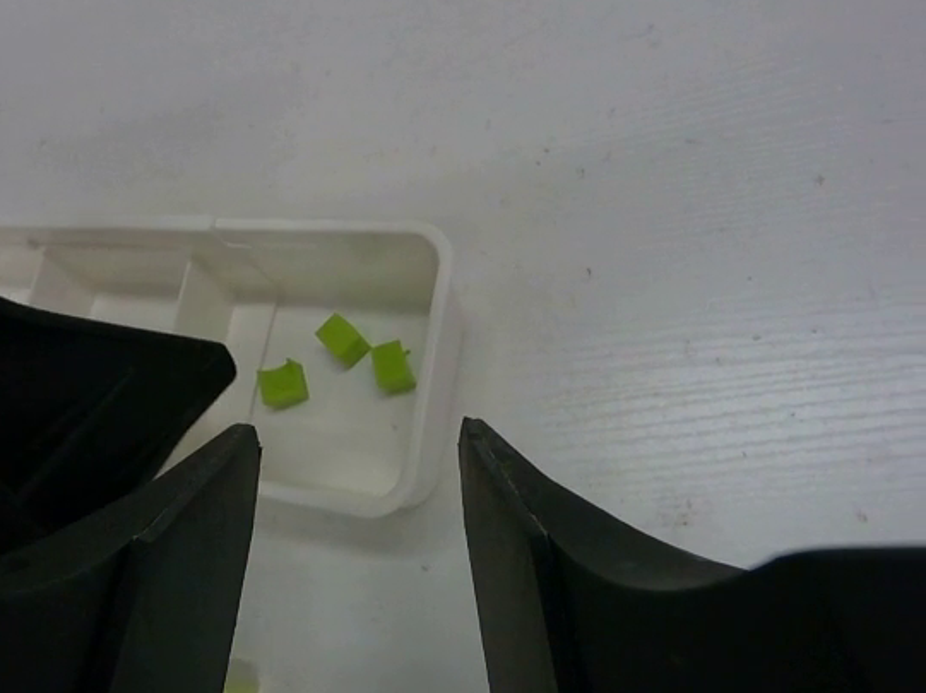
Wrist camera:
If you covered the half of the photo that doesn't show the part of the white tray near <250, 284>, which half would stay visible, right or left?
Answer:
Left.
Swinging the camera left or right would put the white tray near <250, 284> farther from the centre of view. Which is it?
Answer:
Right.
